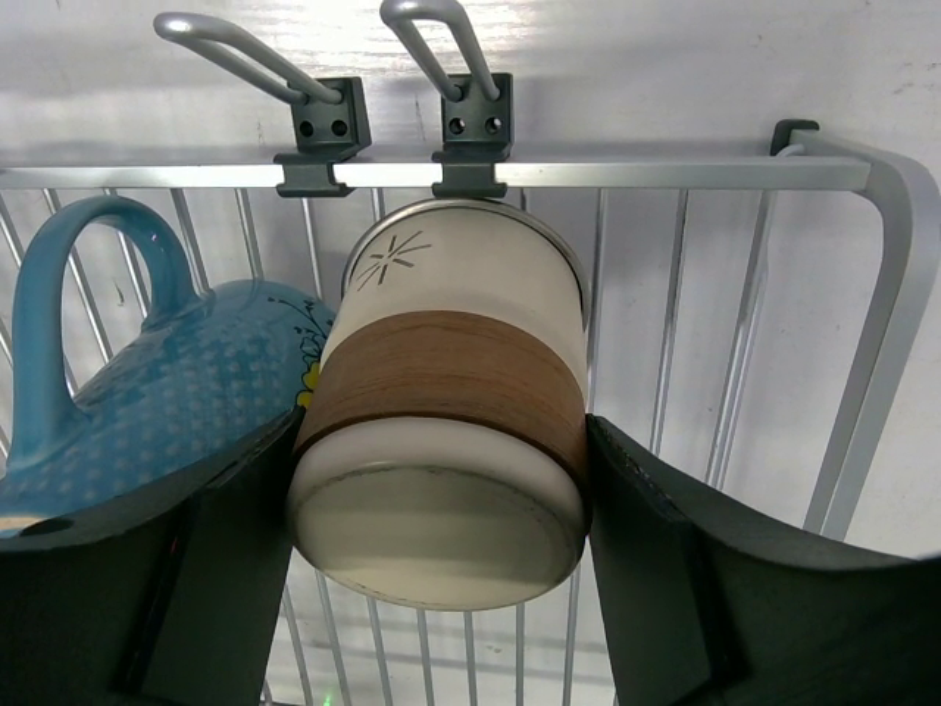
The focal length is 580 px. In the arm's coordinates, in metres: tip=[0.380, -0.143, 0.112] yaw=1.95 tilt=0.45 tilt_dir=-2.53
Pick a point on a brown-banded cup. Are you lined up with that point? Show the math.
Brown-banded cup: at (440, 427)
Spot straight below the gripper: (445, 425)
Offset right in the image ~ 0.005 m
Offset up in the image ~ 0.023 m
Image right, in the arm's axes = (cos(yaw), sin(yaw)) = (cos(1.95), sin(1.95)) = (-0.370, 0.929)
Image up, in the arm's axes = (-sin(yaw), cos(yaw)) = (-0.929, -0.370)
Move = offset right * image right + offset up * image up = 0.005 * (-0.370, 0.929) + 0.023 * (-0.929, -0.370) = (-0.023, -0.004) m
Goal = tip + move = (0.380, -0.143) + (-0.023, -0.004) = (0.357, -0.147) m
Distance to move = sqrt((-0.023)**2 + (-0.004)**2) = 0.023 m
Lined up (within 0.02 m)? 0.023 >= 0.02, so no
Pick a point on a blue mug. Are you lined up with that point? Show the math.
Blue mug: at (162, 397)
Spot straight below the gripper: (445, 425)
Offset right in the image ~ -0.072 m
Offset up in the image ~ 0.007 m
Image right, in the arm's axes = (cos(yaw), sin(yaw)) = (cos(1.95), sin(1.95)) = (-0.370, 0.929)
Image up, in the arm's axes = (-sin(yaw), cos(yaw)) = (-0.929, -0.370)
Move = offset right * image right + offset up * image up = -0.072 * (-0.370, 0.929) + 0.007 * (-0.929, -0.370) = (0.020, -0.069) m
Goal = tip + move = (0.380, -0.143) + (0.020, -0.069) = (0.400, -0.212) m
Distance to move = sqrt(0.020**2 + (-0.069)**2) = 0.072 m
Lined up (within 0.02 m)? 0.072 >= 0.02, so no
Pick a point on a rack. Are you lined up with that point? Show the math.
Rack: at (884, 303)
Spot straight below the gripper: (445, 425)
Offset right in the image ~ 0.099 m
Offset up in the image ~ 0.037 m
Image right, in the arm's axes = (cos(yaw), sin(yaw)) = (cos(1.95), sin(1.95)) = (-0.370, 0.929)
Image up, in the arm's axes = (-sin(yaw), cos(yaw)) = (-0.929, -0.370)
Move = offset right * image right + offset up * image up = 0.099 * (-0.370, 0.929) + 0.037 * (-0.929, -0.370) = (-0.071, 0.078) m
Goal = tip + move = (0.380, -0.143) + (-0.071, 0.078) = (0.309, -0.065) m
Distance to move = sqrt((-0.071)**2 + 0.078**2) = 0.105 m
Lined up (within 0.02 m)? 0.105 >= 0.02, so no
